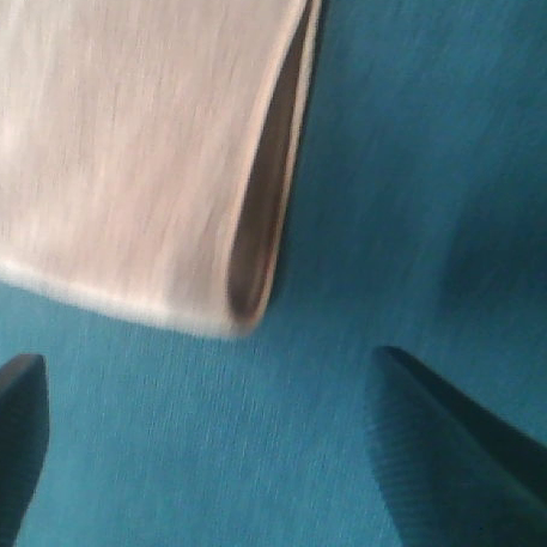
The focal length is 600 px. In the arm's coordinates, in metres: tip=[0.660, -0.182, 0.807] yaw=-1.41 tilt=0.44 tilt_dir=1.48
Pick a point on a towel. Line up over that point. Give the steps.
Towel: at (76, 139)
Where the gripper would land: (274, 310)
Offset right in the image ≈ -0.064 m
Offset up in the image ≈ 0.044 m
Image right, in the arm's axes = (cos(yaw), sin(yaw)) = (cos(-1.41), sin(-1.41)) = (0.160, -0.987)
Image up, in the arm's axes = (-sin(yaw), cos(yaw)) = (0.987, 0.160)
Move = offset right × image right + offset up × image up = -0.064 × (0.160, -0.987) + 0.044 × (0.987, 0.160) = (0.033, 0.070) m
Target = tip + move = (0.660, -0.182) + (0.033, 0.070) = (0.693, -0.112) m
Length of the move = √(0.033² + 0.070²) = 0.077 m
Lined up already (within 0.02 m)? 0.077 ≥ 0.02, so no
